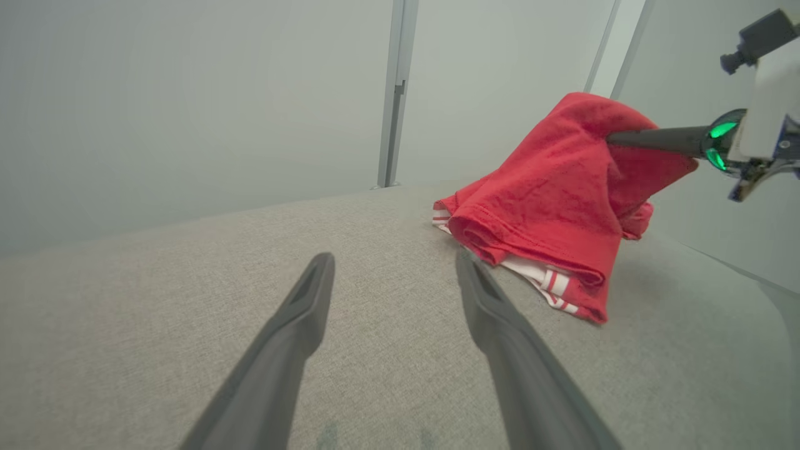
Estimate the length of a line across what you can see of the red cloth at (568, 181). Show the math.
True size ~ 17.4 cm
Opposite edges: (523, 258), (616, 102)
Size in the image = sqrt((616 - 523)**2 + (258 - 102)**2) = 182 px
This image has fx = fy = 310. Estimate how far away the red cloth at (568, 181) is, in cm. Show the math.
Depth = focal length * true size / size in the image = 310 * 17.4 / 182 = 29.6 cm
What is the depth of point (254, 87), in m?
0.565
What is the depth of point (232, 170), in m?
0.614
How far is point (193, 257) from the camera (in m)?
0.259
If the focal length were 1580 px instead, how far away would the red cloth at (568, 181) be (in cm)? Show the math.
Depth = focal length * true size / size in the image = 1580 * 17.4 / 182 = 151.1 cm
